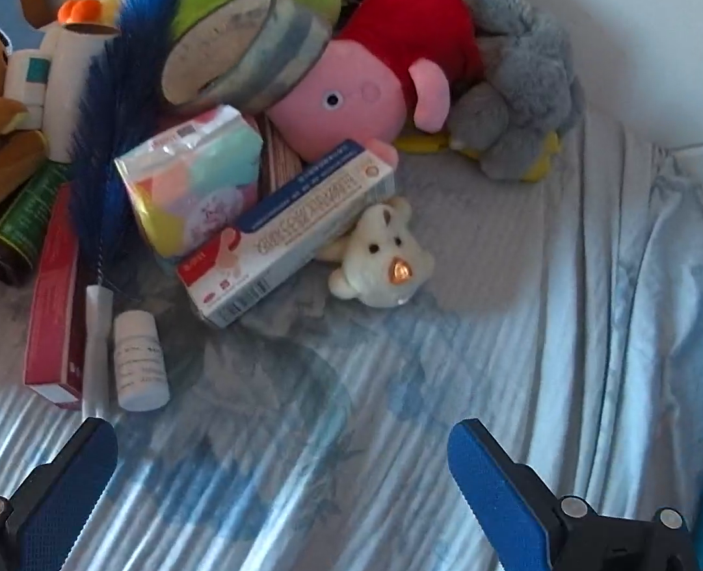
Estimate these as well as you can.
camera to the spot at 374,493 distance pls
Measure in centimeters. 17.9 cm
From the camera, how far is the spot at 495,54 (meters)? 0.250 m
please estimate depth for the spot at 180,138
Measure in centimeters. 17.6 cm
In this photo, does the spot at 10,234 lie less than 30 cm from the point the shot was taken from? yes
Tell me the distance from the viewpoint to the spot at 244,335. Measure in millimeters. 214 mm
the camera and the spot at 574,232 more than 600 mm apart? no
